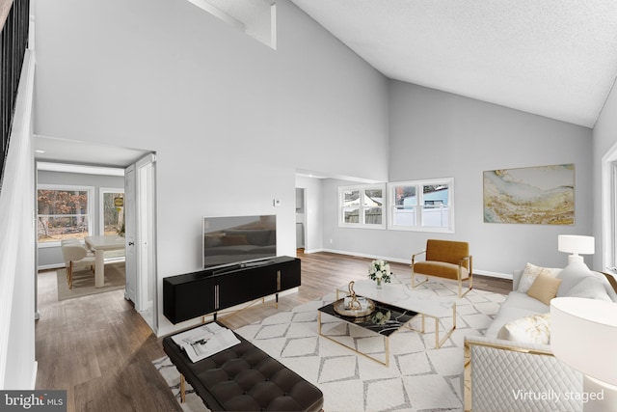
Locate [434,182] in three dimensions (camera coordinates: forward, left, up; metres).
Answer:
(6.30, -2.91, 0.53)

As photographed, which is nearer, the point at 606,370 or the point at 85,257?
the point at 606,370

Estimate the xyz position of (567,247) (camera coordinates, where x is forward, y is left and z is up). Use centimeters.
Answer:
(345, -327, -52)

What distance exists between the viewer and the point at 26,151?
1.35 metres

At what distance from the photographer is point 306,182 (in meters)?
8.39

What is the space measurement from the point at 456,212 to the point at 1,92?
6634 mm

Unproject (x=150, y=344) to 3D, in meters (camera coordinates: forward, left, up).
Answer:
(2.98, 1.72, -1.52)

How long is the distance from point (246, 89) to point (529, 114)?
16.7ft

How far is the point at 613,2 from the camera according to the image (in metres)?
1.74

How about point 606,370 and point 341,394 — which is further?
point 341,394

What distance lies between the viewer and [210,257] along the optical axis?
3.56 metres

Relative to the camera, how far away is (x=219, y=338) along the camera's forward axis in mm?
2213

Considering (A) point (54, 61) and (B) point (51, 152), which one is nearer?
(A) point (54, 61)

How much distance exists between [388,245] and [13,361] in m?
6.83

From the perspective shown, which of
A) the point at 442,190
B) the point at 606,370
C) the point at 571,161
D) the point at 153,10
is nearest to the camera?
the point at 606,370

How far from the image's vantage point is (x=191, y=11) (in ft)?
11.5

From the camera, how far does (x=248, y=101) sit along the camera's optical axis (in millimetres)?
4141

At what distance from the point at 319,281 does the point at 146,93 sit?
414cm

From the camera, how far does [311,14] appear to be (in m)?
5.02

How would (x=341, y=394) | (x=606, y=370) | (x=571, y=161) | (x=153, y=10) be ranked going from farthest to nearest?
(x=571, y=161) → (x=153, y=10) → (x=341, y=394) → (x=606, y=370)

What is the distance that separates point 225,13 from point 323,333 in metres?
5.72

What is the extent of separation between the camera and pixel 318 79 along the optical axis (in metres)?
5.24

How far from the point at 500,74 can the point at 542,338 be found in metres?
3.41
